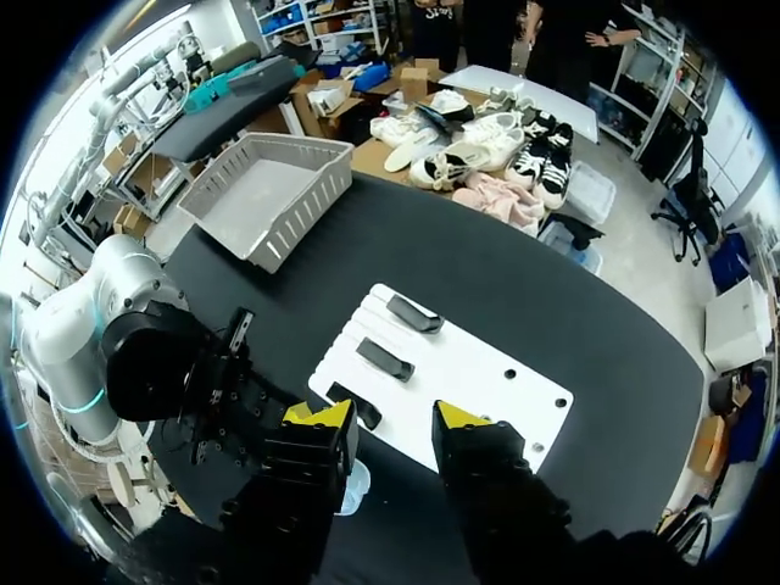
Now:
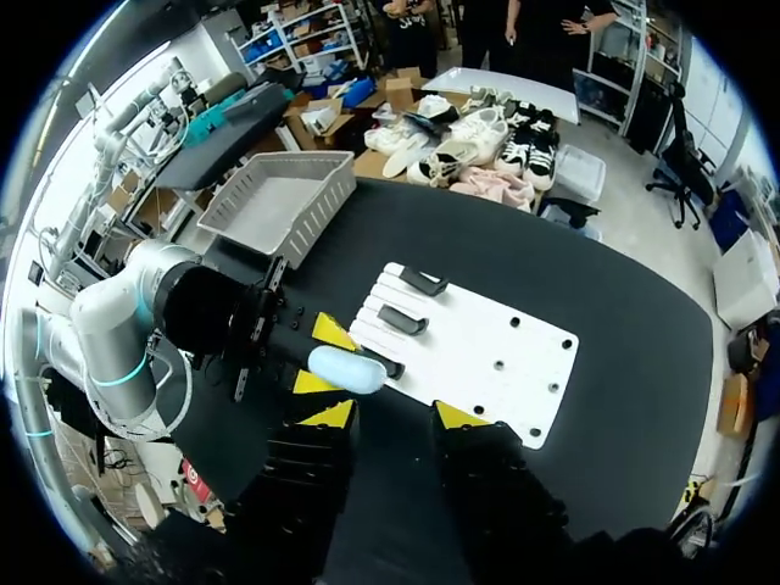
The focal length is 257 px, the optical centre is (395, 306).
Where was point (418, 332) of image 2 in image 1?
[402, 375]
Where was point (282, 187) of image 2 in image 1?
[272, 170]
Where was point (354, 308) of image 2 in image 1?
[331, 333]
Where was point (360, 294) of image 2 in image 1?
[340, 317]
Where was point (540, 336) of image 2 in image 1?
[534, 391]
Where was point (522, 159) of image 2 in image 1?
[535, 172]
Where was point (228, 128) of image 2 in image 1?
[231, 98]
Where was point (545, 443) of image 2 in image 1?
hidden
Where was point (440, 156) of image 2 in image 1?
[449, 157]
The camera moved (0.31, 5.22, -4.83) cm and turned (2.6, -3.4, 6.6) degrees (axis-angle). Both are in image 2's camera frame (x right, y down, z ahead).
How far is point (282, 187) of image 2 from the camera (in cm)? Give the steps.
Match in image 1: (272, 170)
Lens distortion: too large to triangulate
Estimated depth: about 54.6 cm
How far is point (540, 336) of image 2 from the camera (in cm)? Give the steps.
Match in image 1: (534, 391)
Lens distortion: too large to triangulate
Estimated depth: about 29.6 cm
